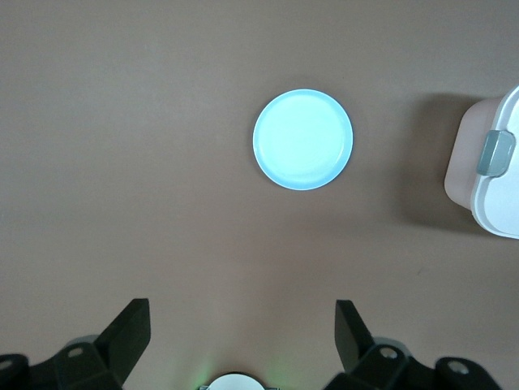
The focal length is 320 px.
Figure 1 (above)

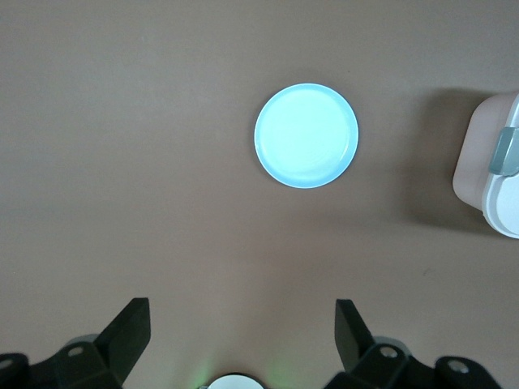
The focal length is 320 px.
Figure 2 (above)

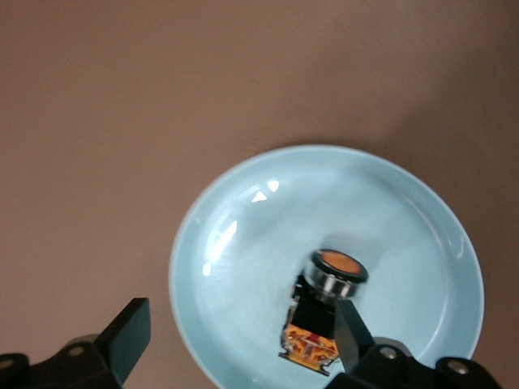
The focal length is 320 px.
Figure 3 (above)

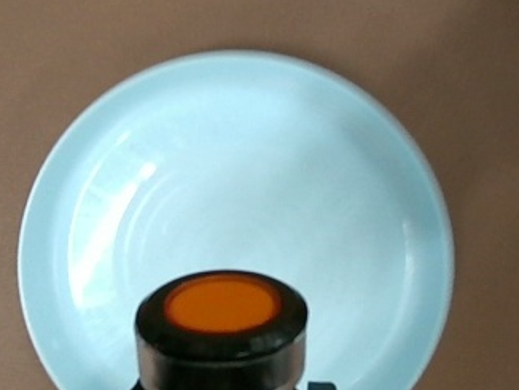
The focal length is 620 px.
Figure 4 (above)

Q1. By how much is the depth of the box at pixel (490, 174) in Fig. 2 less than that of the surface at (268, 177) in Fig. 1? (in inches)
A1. 6.3

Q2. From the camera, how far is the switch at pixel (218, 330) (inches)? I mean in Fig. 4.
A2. 4.9

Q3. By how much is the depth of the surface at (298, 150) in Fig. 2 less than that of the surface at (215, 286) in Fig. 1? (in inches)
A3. 3.8

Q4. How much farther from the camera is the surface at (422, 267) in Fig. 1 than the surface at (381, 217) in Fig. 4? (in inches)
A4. 15.1

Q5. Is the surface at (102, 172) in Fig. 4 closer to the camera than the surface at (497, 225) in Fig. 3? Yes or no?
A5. no

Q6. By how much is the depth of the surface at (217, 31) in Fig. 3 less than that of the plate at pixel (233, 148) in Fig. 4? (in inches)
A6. 3.0

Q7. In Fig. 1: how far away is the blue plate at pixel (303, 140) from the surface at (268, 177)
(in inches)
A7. 3.8

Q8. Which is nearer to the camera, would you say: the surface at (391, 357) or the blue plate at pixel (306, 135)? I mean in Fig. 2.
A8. surface at (391, 357)

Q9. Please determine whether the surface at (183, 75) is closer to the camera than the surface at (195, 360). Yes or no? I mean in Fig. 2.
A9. yes

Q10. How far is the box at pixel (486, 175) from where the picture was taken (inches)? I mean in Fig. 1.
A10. 17.9

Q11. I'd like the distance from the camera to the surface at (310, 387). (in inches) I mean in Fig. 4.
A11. 6.1

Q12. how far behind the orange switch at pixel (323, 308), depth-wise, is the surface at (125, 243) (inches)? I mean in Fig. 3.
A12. 2.0

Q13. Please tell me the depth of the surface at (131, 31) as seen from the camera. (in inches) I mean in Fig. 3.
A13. 7.9

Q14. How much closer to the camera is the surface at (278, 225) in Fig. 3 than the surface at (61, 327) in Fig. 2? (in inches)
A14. 19.6

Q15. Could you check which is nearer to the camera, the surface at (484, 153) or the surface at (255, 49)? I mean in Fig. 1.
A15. surface at (484, 153)

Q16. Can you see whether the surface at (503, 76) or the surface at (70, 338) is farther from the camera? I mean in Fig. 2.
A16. surface at (70, 338)

